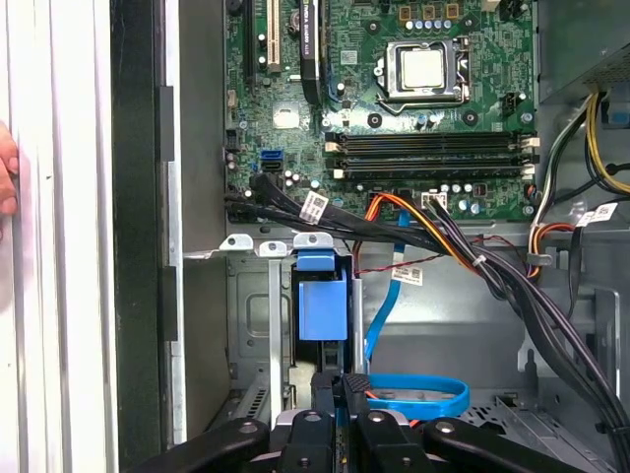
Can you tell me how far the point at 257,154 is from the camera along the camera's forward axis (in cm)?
31.6

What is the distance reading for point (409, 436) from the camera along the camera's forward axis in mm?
106

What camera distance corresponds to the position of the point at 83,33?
34.7 centimetres

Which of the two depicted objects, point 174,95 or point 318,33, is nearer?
point 174,95

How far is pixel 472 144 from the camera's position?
30.1cm

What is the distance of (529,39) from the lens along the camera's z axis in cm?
30.6

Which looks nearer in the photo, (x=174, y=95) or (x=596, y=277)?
(x=174, y=95)

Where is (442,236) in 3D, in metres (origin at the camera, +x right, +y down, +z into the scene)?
(0.085, -0.004, 0.256)

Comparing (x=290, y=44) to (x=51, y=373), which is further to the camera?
(x=51, y=373)

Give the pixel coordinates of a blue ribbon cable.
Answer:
(421, 408)

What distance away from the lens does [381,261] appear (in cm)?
31.9

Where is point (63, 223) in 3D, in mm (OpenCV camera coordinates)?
(-224, -17, 346)

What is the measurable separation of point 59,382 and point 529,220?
42.6 cm

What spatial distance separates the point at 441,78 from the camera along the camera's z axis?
0.304 meters

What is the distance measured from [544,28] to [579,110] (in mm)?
73

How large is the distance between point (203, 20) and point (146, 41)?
0.389ft

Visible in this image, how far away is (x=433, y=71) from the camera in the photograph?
30.4 centimetres

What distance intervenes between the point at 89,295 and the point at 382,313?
25.9 cm
